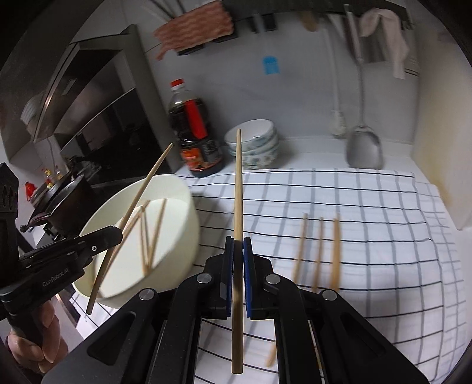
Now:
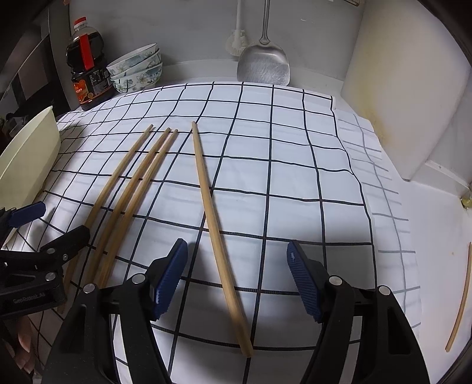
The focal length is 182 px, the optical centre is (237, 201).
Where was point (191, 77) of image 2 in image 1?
[299, 152]
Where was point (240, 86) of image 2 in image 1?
[357, 173]
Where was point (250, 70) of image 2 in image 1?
[357, 154]
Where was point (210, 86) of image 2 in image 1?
[334, 173]
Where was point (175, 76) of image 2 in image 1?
[284, 151]
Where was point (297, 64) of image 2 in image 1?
[380, 136]
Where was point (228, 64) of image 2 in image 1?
[331, 142]
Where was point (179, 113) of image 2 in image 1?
[320, 201]
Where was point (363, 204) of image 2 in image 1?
[437, 258]
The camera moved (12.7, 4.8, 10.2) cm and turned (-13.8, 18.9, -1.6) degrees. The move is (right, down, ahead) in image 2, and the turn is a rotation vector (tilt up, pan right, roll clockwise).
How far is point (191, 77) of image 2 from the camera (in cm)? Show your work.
In image 1: (299, 152)
Lens distortion: too large to triangulate
Depth ≈ 33.5 cm
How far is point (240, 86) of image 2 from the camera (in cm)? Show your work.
In image 1: (357, 173)
Lens distortion: too large to triangulate
Depth ≈ 23.9 cm
